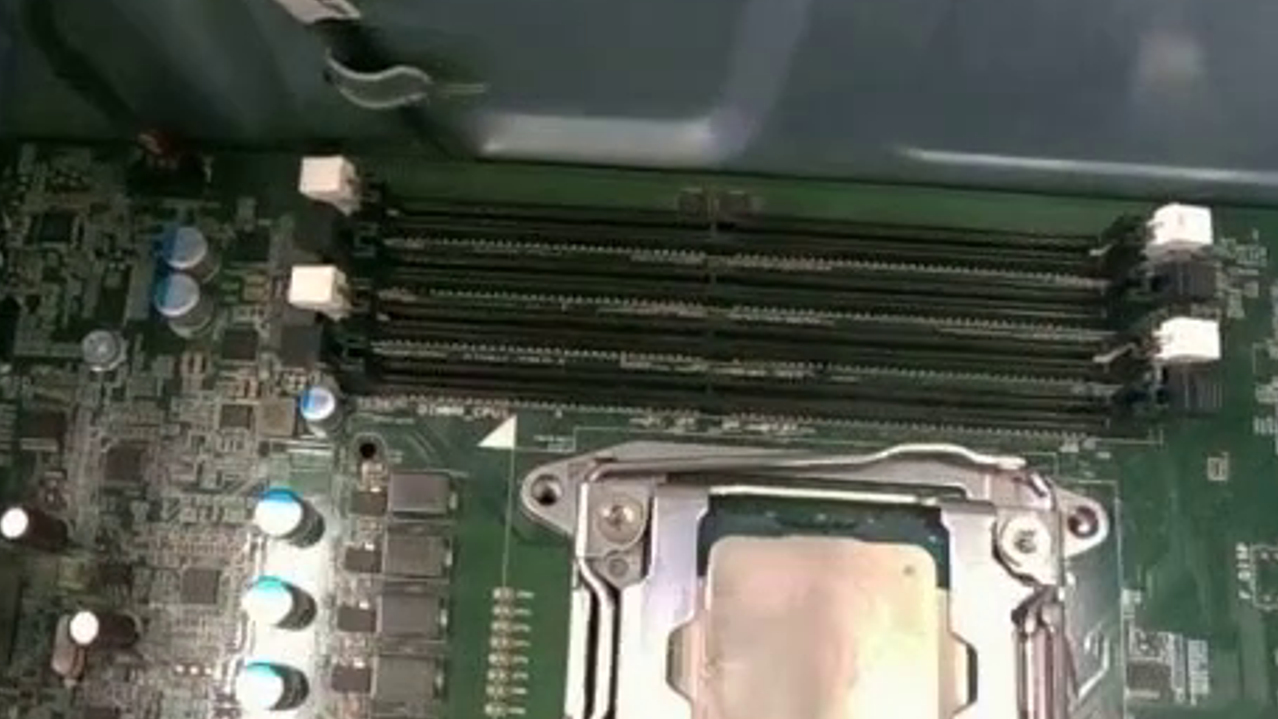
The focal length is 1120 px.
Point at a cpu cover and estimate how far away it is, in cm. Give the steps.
Location: (1032, 661)
Edges: (570, 675), (1075, 679)
Span in the image = sqrt((1075 - 570)^2 + (679 - 675)^2) = 505 px
Real span ≈ 8.5 cm
Distance = focal length * real span / span in the image = 1120 * 8.5 / 505 = 18.9 cm
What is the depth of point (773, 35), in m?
0.172
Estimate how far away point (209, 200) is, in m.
0.207
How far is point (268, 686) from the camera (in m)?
0.180
